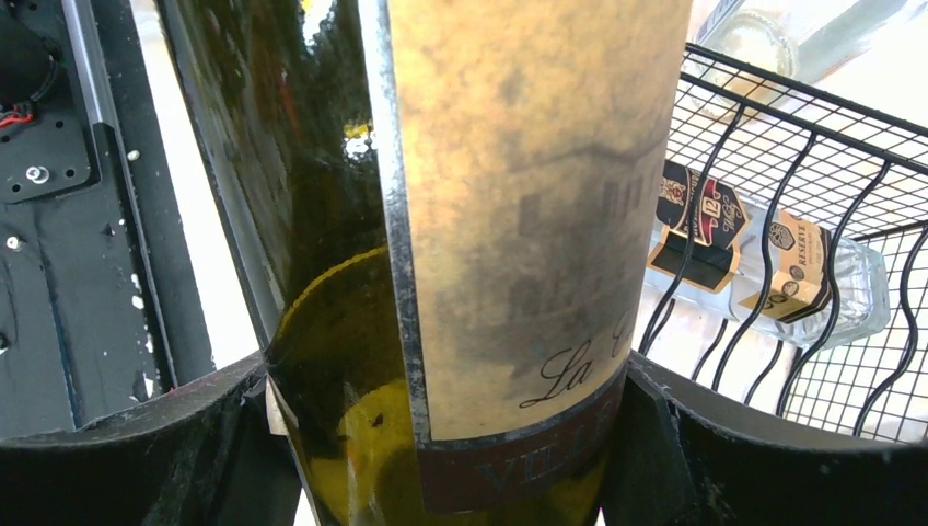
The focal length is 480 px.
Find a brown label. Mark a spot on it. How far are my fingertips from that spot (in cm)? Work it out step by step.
Where the fingertips would meet: pixel (451, 331), depth ≈ 14.9 cm
Brown label: pixel (800, 290), depth ≈ 27.6 cm
Ahead = object depth - fingertip depth = 27.6 - 14.9 = 12.7 cm
Right of the fingertips ≈ 20.2 cm
Down from the fingertips ≈ -0.6 cm
Total distance = √(ahead² + right² + down²) = √(12.7² + 20.2² + (-0.6)²) = 23.9 cm
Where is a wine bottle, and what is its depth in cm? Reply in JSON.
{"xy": [442, 128], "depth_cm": 5.1}
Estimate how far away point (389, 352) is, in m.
0.07
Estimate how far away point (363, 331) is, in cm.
6.9
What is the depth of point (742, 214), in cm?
28.8
